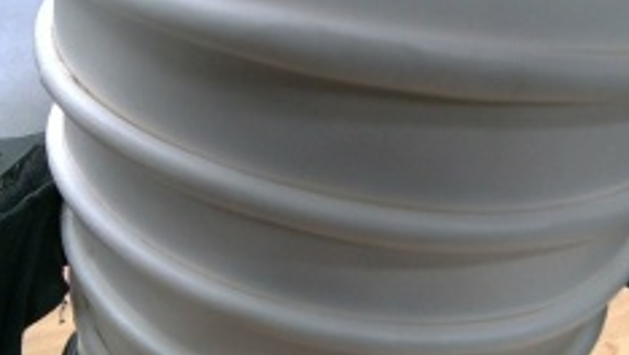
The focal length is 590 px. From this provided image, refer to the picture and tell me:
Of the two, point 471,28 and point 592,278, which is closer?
point 471,28

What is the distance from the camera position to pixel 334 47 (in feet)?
0.126

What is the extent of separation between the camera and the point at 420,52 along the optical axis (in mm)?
39

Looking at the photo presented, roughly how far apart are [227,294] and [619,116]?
3.5cm

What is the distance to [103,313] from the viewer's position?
63 millimetres

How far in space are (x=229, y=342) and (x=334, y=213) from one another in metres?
0.019

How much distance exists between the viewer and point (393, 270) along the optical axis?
0.050 m

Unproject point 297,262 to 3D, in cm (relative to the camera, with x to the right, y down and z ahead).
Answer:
(-0.2, 0.7, 5.0)

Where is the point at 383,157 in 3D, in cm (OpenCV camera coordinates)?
(0.5, -0.2, 4.4)

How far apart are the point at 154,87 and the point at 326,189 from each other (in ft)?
0.053

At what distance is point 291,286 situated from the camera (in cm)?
5.1

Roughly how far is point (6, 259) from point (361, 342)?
49mm

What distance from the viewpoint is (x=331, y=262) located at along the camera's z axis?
0.049 metres

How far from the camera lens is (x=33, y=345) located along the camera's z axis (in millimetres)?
279

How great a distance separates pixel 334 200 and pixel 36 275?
0.183 ft

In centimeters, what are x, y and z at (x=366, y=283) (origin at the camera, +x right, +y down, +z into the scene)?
(0.4, 0.9, 5.0)

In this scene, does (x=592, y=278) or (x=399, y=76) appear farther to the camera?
(x=592, y=278)

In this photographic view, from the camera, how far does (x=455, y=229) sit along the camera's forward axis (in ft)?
0.153

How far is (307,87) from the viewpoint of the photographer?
0.042m

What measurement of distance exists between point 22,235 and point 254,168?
0.047m
